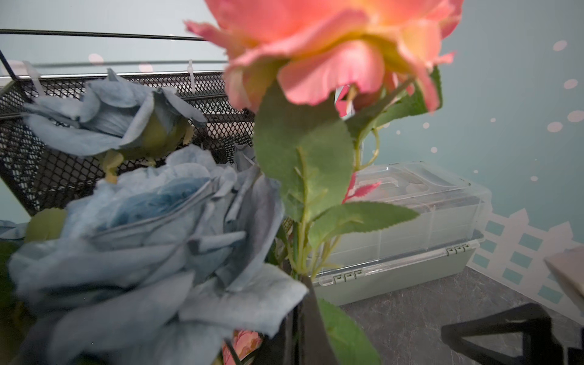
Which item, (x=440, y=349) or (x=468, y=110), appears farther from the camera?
(x=468, y=110)

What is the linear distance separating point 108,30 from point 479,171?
0.752 metres

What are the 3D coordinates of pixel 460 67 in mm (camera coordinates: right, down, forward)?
(374, -232, 461)

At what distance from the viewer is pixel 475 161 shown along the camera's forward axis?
0.487 metres

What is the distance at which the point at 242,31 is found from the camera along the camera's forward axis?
2.07 inches

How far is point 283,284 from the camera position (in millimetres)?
72

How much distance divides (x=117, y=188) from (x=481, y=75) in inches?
24.69

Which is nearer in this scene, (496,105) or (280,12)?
(280,12)

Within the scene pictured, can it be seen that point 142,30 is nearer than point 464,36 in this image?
Yes

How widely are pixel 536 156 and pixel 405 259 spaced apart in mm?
334

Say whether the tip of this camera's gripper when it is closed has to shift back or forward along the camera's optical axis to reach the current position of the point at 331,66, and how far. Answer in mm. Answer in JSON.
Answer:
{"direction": "back", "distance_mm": 46}

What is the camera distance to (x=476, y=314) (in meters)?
0.408

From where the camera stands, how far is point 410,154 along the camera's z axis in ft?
1.963

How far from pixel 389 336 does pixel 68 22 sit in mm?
666

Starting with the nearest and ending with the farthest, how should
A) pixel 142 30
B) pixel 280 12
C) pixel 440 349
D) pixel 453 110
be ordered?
pixel 280 12 → pixel 142 30 → pixel 440 349 → pixel 453 110

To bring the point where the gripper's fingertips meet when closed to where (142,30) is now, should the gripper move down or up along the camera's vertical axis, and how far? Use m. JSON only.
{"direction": "up", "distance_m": 0.257}

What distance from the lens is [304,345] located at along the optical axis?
2.33 inches

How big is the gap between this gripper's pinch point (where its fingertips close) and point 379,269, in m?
0.336

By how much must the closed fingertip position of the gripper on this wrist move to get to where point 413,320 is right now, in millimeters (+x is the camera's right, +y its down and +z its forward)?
(233, 214, 305)

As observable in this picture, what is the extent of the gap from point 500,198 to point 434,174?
0.523 feet

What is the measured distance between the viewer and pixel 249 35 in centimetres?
5.3

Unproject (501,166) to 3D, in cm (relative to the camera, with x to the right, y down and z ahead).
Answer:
(46.1, -2.2, 45.5)

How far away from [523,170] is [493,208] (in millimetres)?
101

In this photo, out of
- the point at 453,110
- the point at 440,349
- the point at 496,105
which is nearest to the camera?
the point at 440,349

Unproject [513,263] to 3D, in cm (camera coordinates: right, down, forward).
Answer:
(52.2, 19.4, 48.6)

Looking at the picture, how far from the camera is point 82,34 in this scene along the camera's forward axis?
266mm

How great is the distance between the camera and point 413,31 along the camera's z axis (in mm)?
52
